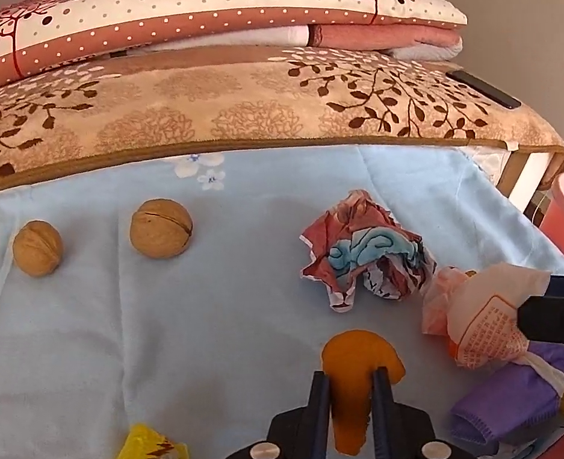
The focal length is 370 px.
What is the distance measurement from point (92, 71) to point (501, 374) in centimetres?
58.6

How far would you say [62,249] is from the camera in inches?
8.12

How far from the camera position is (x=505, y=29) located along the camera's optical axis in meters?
1.328

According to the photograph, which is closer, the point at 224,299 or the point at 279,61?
the point at 224,299

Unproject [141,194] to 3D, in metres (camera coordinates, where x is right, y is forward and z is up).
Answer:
(-0.104, 0.258, 0.028)

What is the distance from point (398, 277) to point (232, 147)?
0.267m

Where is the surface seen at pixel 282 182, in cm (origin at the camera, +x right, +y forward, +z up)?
(0.0, 29.0, 3.7)

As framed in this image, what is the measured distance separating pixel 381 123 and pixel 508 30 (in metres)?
1.478

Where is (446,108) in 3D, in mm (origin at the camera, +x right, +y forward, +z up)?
(240, 507, 194)

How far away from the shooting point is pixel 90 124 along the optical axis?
352 millimetres

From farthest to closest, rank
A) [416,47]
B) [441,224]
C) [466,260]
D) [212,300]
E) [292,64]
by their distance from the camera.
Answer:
[416,47] → [292,64] → [441,224] → [466,260] → [212,300]

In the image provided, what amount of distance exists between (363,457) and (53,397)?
150mm

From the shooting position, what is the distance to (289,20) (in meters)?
0.566

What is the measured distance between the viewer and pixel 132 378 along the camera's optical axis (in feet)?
0.512

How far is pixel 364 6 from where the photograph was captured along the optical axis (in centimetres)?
57.6

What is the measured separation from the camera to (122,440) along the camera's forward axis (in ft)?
0.432

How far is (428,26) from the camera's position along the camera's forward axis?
64.7cm

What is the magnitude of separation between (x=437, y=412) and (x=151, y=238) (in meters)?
0.180

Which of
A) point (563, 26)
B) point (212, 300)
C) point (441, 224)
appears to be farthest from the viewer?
point (563, 26)

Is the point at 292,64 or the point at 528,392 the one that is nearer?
the point at 528,392

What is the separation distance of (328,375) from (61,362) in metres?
0.138

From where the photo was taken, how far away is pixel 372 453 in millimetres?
137

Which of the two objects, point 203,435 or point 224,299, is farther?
point 224,299
